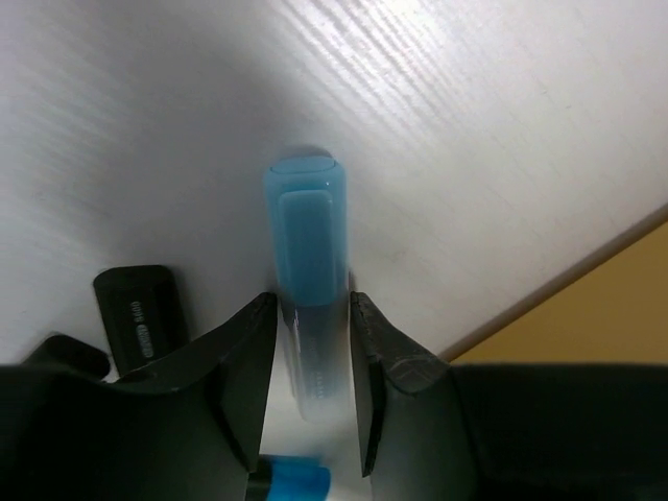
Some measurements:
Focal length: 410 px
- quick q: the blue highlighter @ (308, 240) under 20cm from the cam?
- Yes
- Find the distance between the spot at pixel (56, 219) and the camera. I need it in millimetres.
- 117mm
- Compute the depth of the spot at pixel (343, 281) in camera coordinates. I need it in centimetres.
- 13.4cm
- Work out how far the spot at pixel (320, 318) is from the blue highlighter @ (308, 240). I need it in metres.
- 0.032m
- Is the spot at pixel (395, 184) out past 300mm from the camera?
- No
